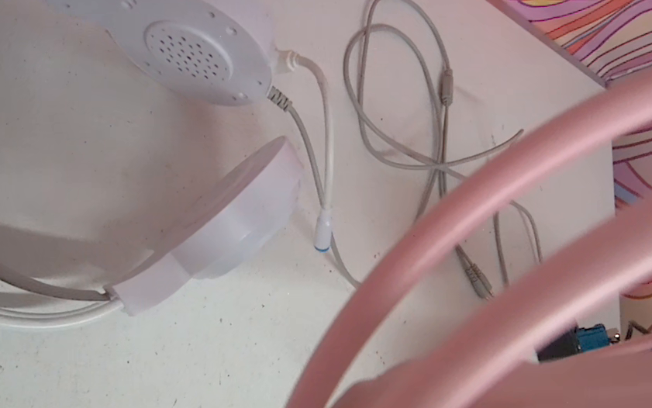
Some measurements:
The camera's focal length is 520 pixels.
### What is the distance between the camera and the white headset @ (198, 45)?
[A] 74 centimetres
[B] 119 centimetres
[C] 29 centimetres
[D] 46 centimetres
[C] 29 centimetres

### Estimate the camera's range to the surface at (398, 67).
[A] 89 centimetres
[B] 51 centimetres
[B] 51 centimetres

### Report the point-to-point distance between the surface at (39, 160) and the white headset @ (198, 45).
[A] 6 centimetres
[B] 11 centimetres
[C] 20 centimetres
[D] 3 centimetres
[B] 11 centimetres

